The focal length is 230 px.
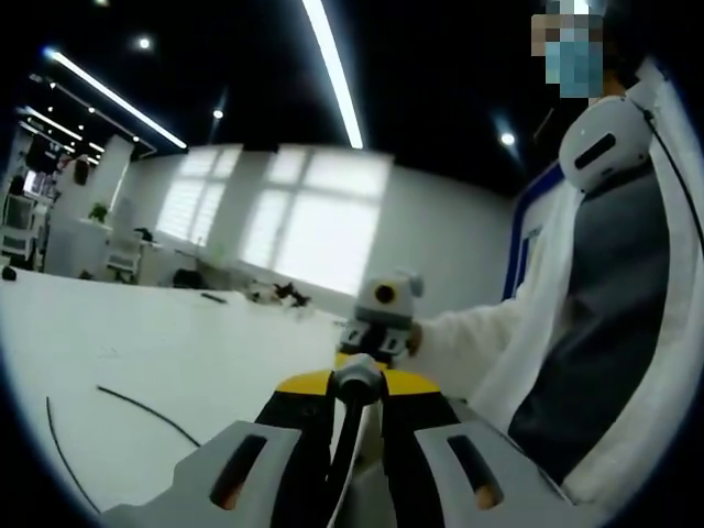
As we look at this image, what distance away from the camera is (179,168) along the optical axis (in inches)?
121.75

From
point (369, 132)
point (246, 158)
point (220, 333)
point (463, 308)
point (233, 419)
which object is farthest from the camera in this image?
point (246, 158)

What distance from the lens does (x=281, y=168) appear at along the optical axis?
110.53 inches

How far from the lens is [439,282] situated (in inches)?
94.25

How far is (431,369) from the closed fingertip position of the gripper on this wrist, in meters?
0.291

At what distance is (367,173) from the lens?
2644 mm

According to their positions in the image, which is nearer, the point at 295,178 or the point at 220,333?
the point at 220,333

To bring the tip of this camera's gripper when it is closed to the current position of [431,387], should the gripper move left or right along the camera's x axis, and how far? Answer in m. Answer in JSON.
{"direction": "right", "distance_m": 0.028}

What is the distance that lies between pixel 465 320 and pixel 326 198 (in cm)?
253.9

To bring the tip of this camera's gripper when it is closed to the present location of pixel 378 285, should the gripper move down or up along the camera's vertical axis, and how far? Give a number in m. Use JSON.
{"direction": "up", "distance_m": 0.035}

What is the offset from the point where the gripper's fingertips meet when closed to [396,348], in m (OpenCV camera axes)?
(0.042, 0.033, 0.130)

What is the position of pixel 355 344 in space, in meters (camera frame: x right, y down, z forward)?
(0.001, 0.087, 0.247)

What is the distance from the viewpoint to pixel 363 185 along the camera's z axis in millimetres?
2637

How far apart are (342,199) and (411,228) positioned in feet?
2.849

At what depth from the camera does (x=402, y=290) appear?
0.283 m

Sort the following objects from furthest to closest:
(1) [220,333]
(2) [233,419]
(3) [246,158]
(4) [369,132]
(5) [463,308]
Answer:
(3) [246,158]
(4) [369,132]
(5) [463,308]
(1) [220,333]
(2) [233,419]

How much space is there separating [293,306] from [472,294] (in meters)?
1.862

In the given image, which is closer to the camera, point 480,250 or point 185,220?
point 480,250

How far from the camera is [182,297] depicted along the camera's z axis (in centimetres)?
99.1

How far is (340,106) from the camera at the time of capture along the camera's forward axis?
1.743 m

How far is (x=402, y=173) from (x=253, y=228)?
1.969 meters

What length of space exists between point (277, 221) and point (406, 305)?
271.8cm

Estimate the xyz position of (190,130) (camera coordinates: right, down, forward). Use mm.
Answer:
(-3003, -2481, 2906)

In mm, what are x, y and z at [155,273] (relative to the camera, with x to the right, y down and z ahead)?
(-2541, 91, 2152)

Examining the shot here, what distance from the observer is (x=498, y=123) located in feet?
5.643

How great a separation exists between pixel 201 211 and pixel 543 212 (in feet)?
14.292
